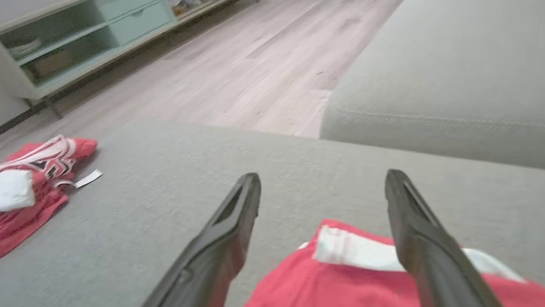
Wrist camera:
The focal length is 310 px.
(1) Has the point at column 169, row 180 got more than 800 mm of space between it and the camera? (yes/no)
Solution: no
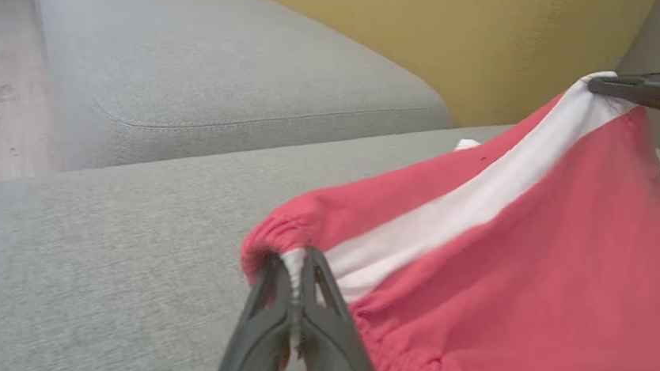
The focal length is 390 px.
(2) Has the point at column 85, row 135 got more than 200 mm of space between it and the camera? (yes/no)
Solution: yes
